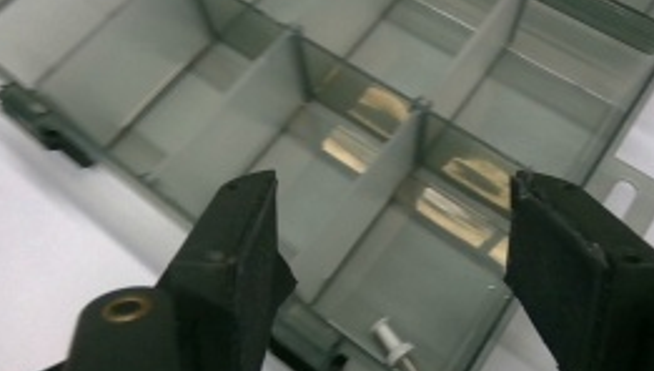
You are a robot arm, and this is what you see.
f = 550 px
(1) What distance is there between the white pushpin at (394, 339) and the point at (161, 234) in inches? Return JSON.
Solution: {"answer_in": 3.4}
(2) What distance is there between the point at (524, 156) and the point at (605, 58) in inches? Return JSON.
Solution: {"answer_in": 2.0}
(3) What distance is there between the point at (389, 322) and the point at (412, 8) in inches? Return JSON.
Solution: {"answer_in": 4.9}
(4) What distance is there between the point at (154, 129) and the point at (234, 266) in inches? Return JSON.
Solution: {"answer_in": 6.0}
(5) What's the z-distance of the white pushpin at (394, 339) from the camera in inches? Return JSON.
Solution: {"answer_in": 6.5}
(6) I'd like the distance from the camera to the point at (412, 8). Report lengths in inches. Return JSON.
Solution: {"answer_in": 8.5}
